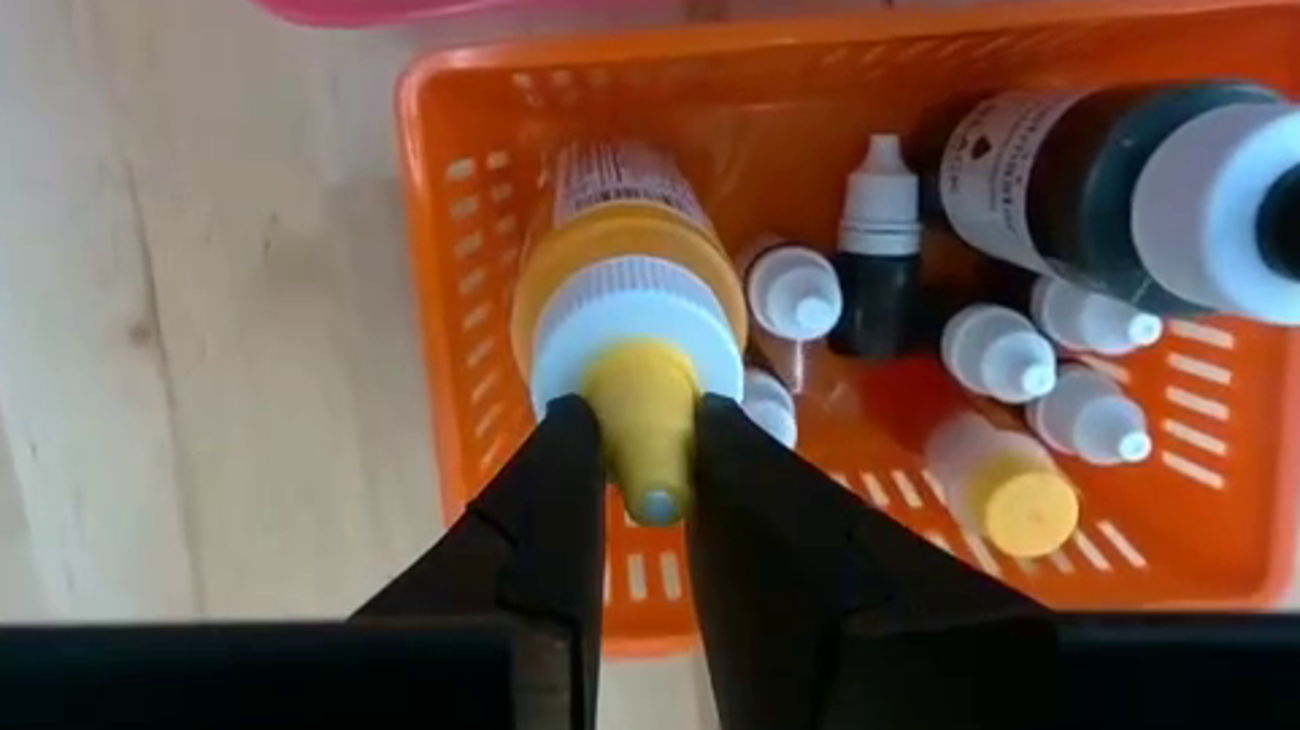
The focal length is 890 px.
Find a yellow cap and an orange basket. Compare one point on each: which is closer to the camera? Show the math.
Yellow cap: at (1022, 501), depth ≈ 16.0 cm
Orange basket: at (758, 95), depth ≈ 18.9 cm
Compare the depths: 16.0 < 18.9
Closer: yellow cap
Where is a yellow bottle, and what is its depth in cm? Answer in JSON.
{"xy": [625, 309], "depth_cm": 10.9}
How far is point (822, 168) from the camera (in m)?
0.197
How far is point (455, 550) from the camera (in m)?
0.068
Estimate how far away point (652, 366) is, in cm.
10.4
